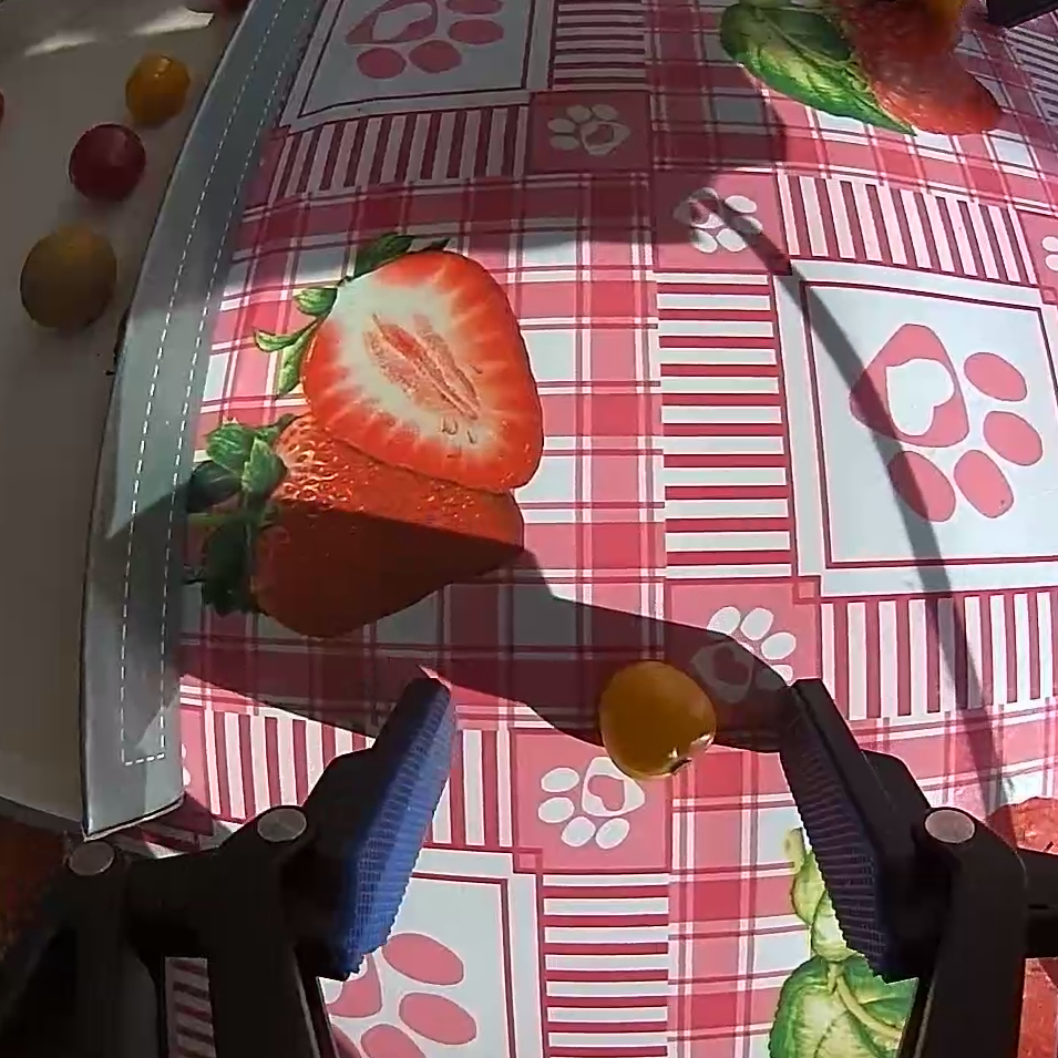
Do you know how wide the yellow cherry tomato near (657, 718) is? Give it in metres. approx. 0.020m
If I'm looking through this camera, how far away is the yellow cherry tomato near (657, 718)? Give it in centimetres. approx. 11.2cm
